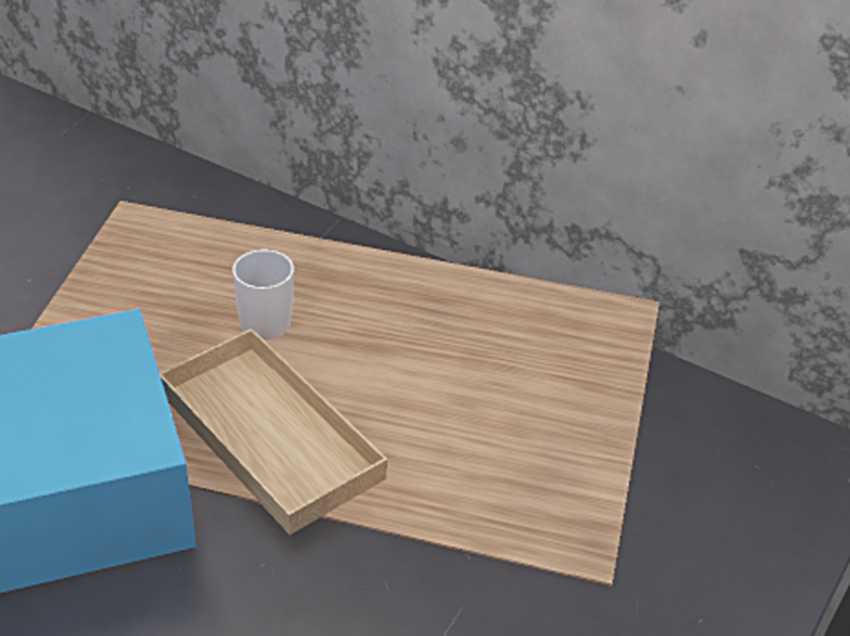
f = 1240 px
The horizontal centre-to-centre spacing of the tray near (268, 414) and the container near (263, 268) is 0.126 metres.
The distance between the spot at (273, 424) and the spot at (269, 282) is 0.140 metres.
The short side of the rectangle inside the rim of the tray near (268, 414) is 0.082 metres.
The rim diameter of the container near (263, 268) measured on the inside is 0.045 metres.
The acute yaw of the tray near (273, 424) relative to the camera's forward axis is 43 deg.
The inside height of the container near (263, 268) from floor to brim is 0.050 metres.
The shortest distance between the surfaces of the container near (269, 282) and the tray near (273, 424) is 0.010 metres.
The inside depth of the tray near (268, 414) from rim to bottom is 0.020 metres.
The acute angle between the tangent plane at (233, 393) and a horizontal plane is 0 deg.
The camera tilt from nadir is 48 deg.
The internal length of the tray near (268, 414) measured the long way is 0.168 metres.
